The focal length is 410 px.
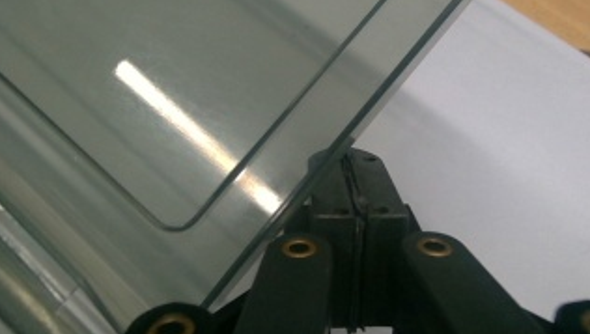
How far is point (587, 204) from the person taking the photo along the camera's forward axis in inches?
5.00

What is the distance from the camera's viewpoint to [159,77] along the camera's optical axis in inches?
4.32

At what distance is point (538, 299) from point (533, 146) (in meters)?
0.052

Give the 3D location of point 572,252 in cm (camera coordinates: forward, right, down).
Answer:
(11.9, 8.3, 2.6)

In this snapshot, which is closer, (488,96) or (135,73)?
(135,73)

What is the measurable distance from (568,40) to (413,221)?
6.51 inches

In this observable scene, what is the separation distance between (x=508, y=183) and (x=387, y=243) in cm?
7.0

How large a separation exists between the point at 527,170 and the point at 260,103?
8.9cm

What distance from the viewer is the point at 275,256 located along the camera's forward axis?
7.0cm

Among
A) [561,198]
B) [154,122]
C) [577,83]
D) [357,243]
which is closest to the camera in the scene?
[357,243]

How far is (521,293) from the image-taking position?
0.111m

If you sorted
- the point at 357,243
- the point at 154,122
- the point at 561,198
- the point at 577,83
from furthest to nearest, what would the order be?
the point at 577,83 → the point at 561,198 → the point at 154,122 → the point at 357,243

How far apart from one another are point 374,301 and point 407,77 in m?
0.083

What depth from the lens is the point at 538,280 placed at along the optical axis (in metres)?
0.114

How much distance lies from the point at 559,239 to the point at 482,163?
3.1 centimetres

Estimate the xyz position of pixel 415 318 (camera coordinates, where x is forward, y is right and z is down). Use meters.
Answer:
(0.066, 0.019, 0.024)

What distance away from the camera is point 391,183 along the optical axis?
0.298 ft

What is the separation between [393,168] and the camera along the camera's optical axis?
0.403 feet

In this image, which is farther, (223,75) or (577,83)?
(577,83)

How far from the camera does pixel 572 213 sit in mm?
125

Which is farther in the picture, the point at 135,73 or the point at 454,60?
the point at 454,60

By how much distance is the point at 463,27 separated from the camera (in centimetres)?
15.4

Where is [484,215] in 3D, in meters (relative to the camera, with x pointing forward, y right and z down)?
(0.121, 0.057, 0.015)
